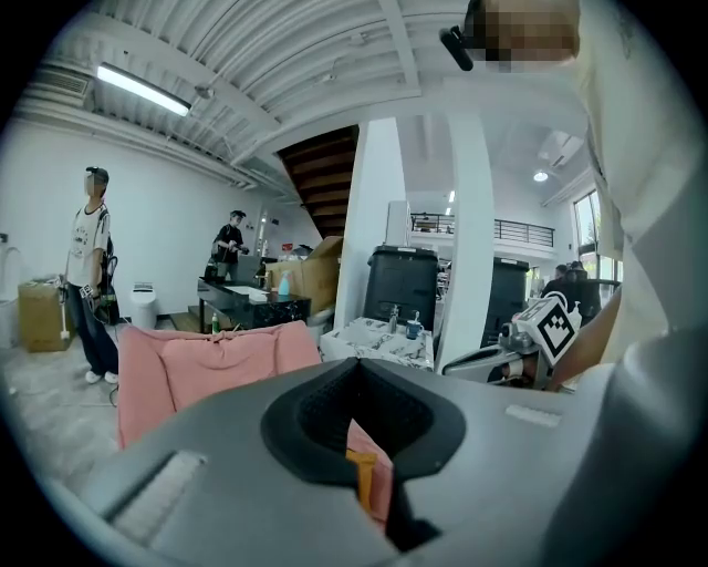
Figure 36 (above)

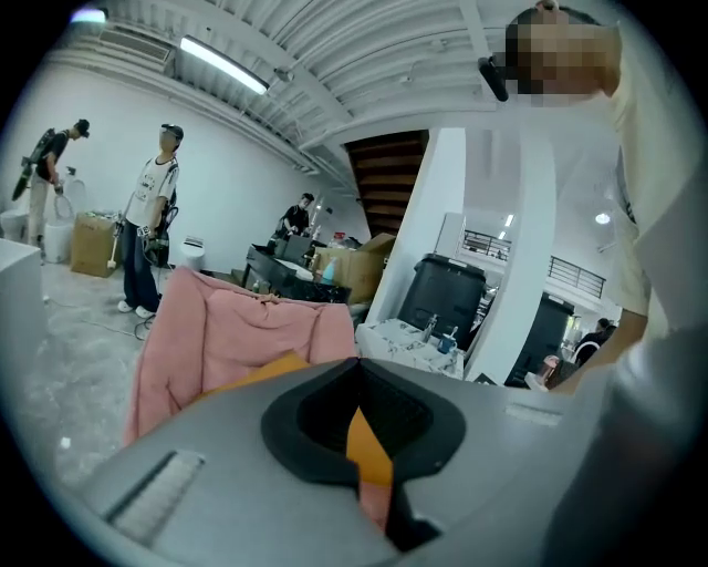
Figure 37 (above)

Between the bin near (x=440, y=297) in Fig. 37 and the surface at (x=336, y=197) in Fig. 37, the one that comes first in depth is the bin near (x=440, y=297) in Fig. 37.
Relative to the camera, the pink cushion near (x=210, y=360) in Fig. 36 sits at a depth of 1.2 feet.
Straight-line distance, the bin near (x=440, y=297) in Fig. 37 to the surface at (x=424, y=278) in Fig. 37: 0.6 feet.
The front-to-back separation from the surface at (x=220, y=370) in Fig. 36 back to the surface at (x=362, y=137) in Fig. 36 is 3.3 feet.
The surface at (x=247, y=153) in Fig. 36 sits 6.0 feet from the camera.
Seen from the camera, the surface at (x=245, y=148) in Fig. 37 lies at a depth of 6.9 feet.
